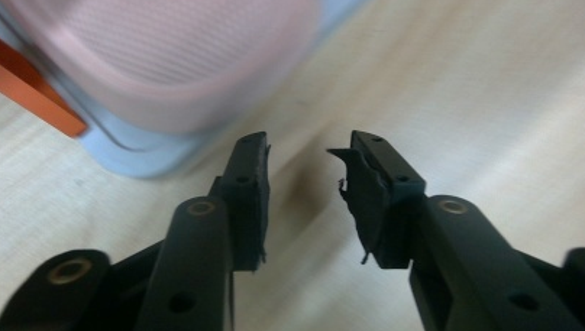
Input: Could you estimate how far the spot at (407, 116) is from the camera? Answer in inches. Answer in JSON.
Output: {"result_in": 5.3}
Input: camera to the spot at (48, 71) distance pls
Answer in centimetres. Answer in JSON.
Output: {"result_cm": 12.1}
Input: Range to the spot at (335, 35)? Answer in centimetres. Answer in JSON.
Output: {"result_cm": 13.6}
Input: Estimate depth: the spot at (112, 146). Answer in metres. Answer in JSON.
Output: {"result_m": 0.119}
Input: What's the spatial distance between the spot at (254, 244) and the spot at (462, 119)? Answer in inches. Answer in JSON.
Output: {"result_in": 4.2}
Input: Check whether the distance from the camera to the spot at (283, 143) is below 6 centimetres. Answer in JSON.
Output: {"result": false}
